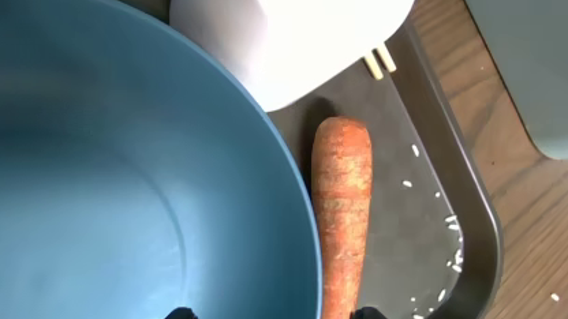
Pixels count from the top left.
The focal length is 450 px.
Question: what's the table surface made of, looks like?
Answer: wood or wood-look

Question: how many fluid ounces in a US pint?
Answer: A US pint is 16 US fluid ounces.

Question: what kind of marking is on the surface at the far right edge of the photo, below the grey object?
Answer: brown wood grain lines

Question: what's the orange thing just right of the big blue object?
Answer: a carrot

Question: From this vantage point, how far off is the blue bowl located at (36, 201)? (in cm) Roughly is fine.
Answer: 17 cm

